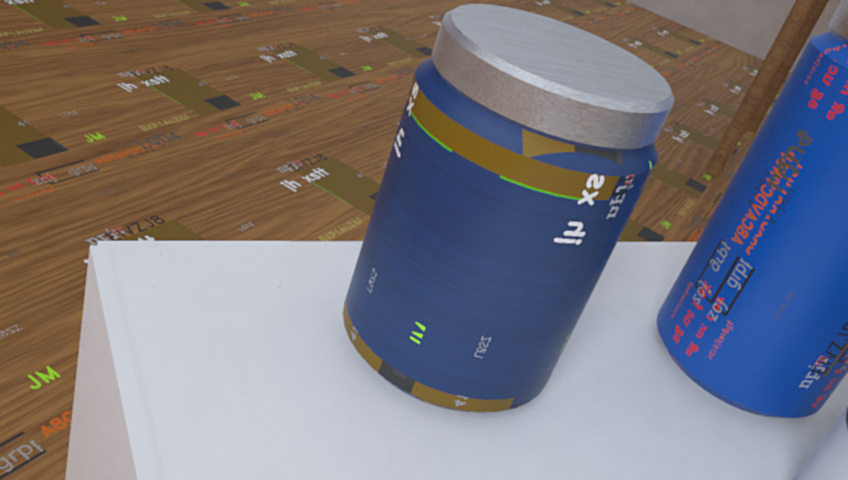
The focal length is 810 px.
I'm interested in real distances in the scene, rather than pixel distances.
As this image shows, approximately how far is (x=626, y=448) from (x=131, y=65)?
1.04 m

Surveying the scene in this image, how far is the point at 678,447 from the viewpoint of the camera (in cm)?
29.1

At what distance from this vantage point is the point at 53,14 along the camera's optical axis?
47.69 inches

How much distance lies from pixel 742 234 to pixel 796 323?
3.7 centimetres

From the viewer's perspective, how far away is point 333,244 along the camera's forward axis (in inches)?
13.23

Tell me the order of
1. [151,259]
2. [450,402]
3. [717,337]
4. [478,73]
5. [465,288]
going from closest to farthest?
[478,73]
[465,288]
[450,402]
[151,259]
[717,337]

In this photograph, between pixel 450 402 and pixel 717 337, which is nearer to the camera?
pixel 450 402

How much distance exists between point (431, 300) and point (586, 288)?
4.9 cm

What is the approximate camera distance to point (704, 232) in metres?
0.33

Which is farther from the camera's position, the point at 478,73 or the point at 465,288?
the point at 465,288

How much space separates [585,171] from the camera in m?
0.22

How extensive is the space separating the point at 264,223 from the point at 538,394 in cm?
66.4

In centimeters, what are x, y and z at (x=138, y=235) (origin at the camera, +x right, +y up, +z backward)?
(-28.7, 0.5, -81.8)

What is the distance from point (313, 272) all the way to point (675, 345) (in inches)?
5.84

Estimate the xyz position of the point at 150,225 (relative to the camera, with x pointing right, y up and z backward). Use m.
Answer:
(-0.282, 0.015, -0.838)

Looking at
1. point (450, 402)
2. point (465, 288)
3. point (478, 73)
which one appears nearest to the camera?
point (478, 73)

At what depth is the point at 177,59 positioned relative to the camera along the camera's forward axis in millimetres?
1208

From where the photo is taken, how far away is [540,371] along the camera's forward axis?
26.9 centimetres

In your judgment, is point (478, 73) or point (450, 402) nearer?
point (478, 73)

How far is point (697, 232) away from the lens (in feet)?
4.07

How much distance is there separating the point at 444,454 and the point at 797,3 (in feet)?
4.33

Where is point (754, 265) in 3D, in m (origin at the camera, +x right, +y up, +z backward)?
(0.121, -0.009, -0.298)

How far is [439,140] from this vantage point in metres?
0.23
